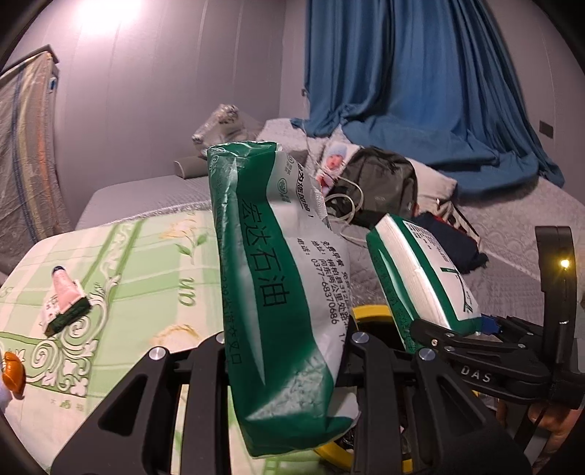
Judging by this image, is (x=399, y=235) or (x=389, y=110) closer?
(x=399, y=235)

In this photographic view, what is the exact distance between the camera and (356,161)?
107.1 centimetres

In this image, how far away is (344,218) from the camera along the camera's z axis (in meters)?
0.928

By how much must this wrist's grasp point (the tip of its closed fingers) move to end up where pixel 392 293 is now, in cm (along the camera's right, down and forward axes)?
(9.6, 1.9, 6.6)

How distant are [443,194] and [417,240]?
89.1cm

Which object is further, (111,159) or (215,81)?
(215,81)

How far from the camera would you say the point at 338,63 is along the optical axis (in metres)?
1.362

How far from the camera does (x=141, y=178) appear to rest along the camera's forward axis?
155.8 centimetres

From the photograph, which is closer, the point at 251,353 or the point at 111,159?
the point at 251,353

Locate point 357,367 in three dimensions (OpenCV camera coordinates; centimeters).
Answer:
(2.3, 4.7, 7.0)

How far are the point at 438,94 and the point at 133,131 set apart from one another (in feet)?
7.394

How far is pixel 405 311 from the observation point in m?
0.178

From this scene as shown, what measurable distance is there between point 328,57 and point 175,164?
5.202 ft

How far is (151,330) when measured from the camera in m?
0.227

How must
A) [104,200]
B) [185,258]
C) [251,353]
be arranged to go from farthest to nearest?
[104,200]
[185,258]
[251,353]

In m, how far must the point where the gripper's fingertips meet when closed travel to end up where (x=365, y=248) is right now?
0.650

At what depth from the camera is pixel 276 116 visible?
2228 millimetres

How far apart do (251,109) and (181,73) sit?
0.831 metres

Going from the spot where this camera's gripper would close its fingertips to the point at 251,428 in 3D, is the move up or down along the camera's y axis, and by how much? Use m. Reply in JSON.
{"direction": "down", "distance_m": 0.030}

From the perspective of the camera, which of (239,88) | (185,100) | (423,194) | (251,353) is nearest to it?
(251,353)

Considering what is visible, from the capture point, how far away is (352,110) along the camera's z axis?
131.2cm

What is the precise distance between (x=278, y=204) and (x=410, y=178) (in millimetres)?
972

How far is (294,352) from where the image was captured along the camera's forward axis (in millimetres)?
67

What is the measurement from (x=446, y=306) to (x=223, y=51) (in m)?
2.401

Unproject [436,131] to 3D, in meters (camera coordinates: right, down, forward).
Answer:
(0.842, -0.620, 1.016)

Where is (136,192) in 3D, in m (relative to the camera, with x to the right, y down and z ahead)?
(-1.039, -0.299, 1.212)

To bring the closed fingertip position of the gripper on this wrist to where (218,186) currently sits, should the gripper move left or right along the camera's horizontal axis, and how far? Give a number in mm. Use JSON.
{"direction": "left", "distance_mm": 30}
